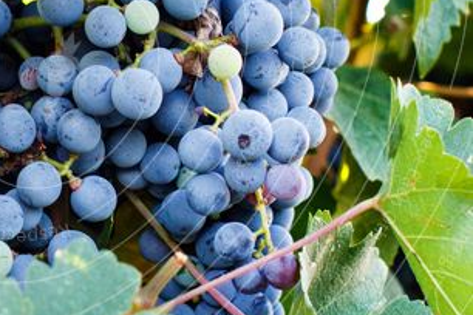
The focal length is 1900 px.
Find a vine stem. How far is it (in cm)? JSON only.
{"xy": [279, 252], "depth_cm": 56.3}
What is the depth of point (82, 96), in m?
0.560
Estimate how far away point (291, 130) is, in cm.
57.8
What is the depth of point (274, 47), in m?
0.596
